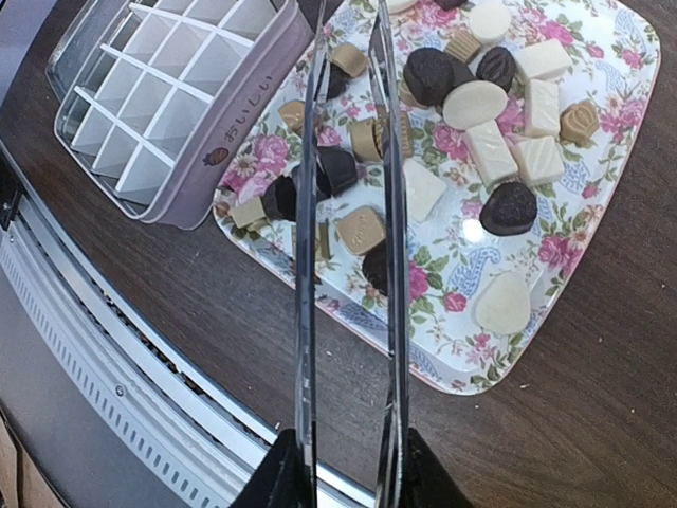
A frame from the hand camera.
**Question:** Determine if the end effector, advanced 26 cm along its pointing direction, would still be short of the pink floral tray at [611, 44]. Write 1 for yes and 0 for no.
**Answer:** 0

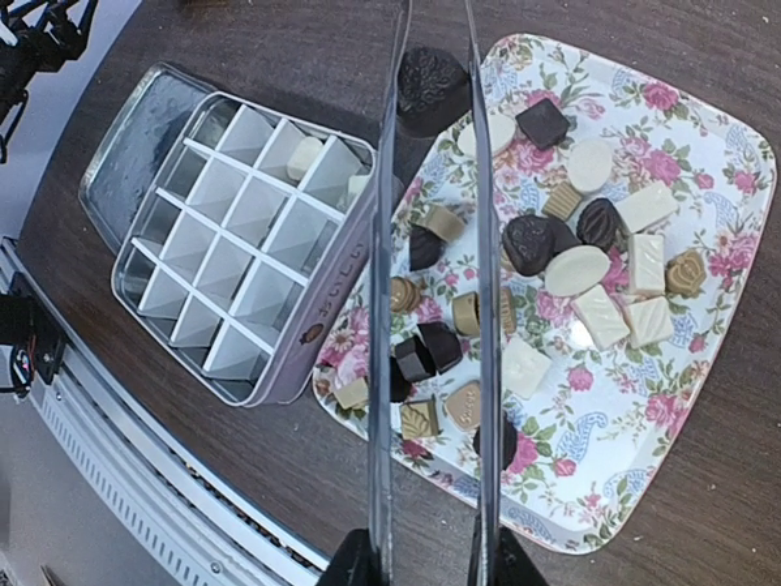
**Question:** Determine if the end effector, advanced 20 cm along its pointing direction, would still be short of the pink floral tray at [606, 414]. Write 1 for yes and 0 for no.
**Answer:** 0

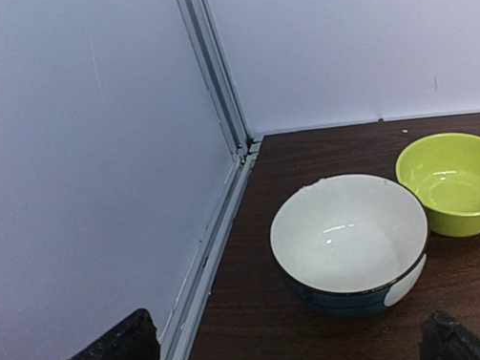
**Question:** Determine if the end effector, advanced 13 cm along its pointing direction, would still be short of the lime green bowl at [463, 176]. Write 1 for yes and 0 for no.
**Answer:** 1

